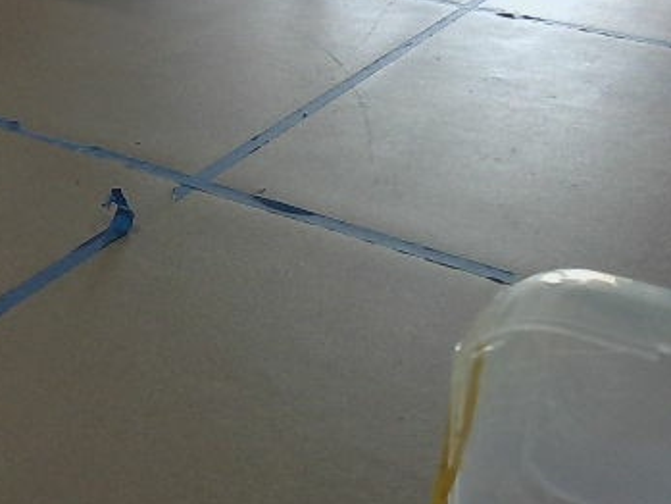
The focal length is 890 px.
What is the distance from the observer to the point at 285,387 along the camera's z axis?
35.7 cm

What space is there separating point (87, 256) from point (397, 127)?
224 millimetres

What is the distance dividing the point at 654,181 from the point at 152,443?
1.099 ft

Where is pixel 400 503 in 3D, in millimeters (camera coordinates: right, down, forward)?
(22, 85, 306)

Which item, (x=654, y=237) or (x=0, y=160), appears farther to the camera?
(x=0, y=160)

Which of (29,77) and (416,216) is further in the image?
(29,77)

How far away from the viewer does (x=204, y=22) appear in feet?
2.441

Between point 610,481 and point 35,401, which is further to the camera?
point 35,401

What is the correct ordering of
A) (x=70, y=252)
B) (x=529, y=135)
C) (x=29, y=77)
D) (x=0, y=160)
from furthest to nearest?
(x=29, y=77) → (x=529, y=135) → (x=0, y=160) → (x=70, y=252)

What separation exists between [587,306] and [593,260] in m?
0.286

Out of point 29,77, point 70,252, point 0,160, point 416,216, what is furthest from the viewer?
point 29,77

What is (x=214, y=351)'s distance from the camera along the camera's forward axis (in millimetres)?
375

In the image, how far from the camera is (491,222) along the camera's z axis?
18.62 inches

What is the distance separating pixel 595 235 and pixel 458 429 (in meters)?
0.295

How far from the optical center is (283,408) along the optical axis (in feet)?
1.135

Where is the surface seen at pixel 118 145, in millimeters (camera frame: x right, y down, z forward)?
(-129, -64, 540)

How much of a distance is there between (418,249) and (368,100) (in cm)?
19.4

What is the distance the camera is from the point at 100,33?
2.336 feet

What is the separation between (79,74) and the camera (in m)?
0.638

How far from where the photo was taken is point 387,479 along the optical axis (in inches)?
12.43

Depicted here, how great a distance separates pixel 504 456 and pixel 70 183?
350 millimetres

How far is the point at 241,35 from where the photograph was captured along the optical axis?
0.718 metres

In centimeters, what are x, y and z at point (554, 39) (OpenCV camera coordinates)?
(18.3, -17.8, 73.3)
